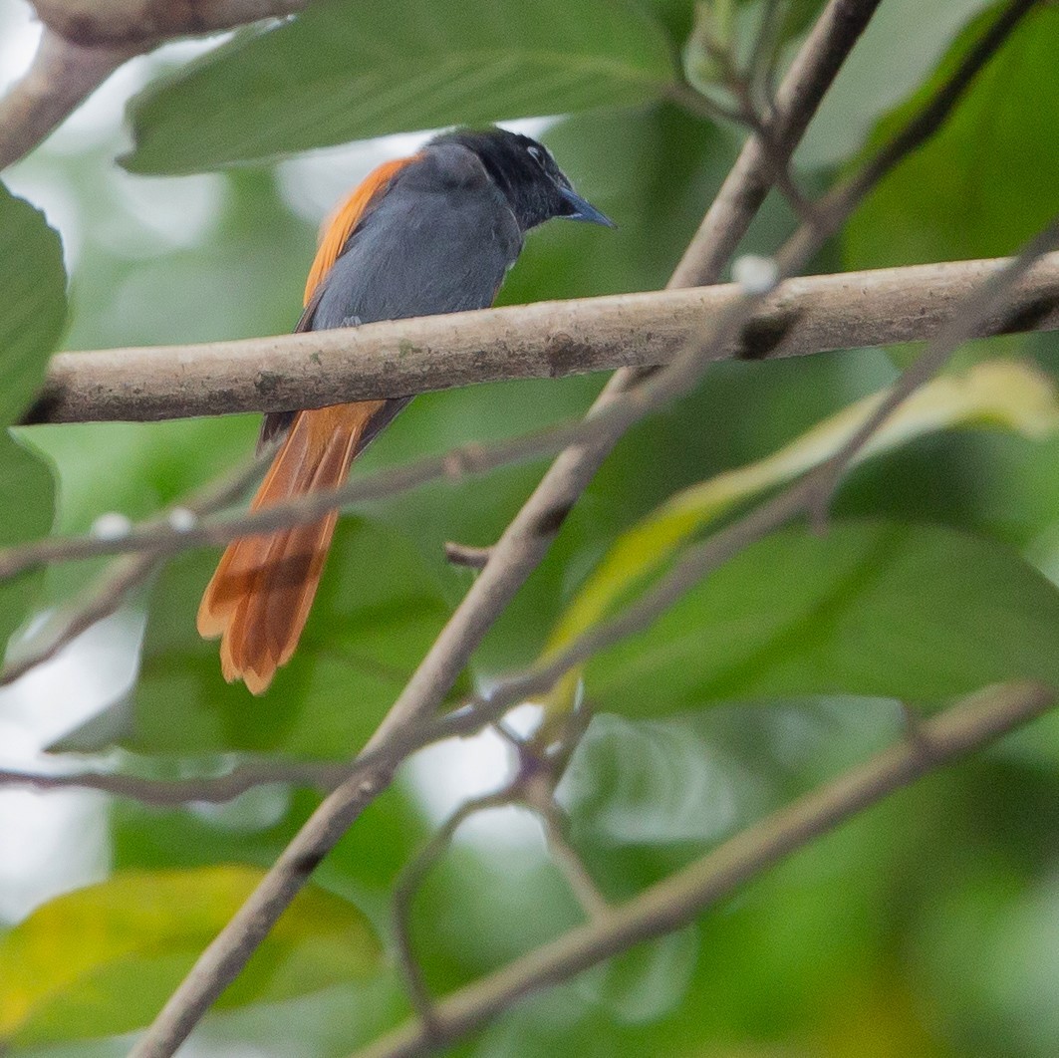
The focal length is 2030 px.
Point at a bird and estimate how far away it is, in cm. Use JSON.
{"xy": [354, 283], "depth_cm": 56.8}
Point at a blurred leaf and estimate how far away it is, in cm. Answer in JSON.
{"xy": [310, 687], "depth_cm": 46.2}
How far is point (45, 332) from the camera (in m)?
0.366
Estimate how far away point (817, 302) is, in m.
0.390
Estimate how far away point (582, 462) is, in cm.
43.0
